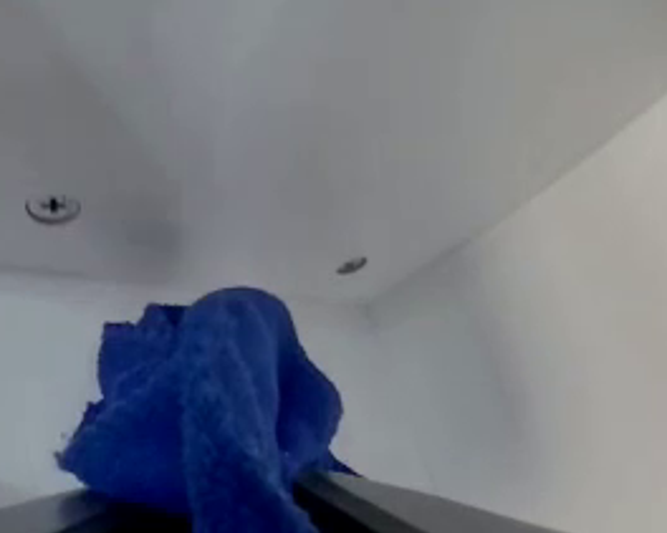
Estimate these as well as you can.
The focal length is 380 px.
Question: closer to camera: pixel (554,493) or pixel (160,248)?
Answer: pixel (160,248)

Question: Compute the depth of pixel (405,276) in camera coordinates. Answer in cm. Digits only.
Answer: 22.0

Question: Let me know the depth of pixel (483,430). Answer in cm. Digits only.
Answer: 19.0

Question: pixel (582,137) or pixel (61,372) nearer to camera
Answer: pixel (61,372)

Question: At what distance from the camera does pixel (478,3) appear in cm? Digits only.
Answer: 8.5

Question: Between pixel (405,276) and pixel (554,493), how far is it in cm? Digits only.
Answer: 13.5

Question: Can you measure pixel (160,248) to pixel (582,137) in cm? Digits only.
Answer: 17.8

